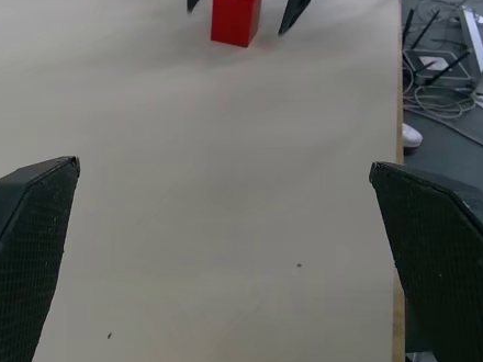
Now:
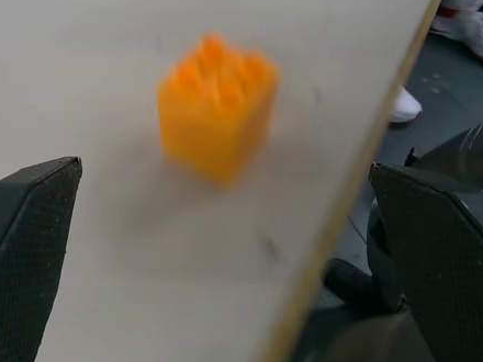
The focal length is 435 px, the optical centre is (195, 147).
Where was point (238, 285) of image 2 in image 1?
out of view
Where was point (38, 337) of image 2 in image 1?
on the gripper
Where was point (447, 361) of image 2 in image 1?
on the gripper
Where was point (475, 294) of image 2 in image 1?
on the gripper
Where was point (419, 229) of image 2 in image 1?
on the gripper
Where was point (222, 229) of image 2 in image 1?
out of view
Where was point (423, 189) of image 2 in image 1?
on the gripper
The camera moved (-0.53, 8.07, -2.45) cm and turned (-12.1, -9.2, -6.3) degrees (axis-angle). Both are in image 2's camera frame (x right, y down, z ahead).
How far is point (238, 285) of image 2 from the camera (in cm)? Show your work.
In image 1: out of view, so can't triangulate
Depth by eye ≈ 12.9 cm
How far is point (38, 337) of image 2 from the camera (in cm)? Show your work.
In image 1: it moves with the camera, so can't triangulate
Depth by eye ≈ 7.6 cm
